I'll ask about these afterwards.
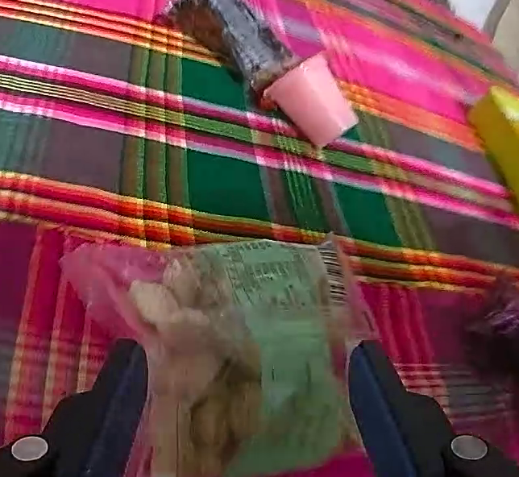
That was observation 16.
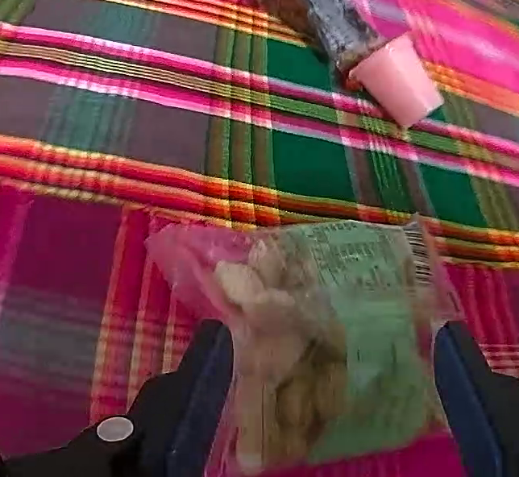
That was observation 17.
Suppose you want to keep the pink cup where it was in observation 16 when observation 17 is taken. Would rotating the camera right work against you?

No.

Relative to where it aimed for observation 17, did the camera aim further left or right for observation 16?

Right.

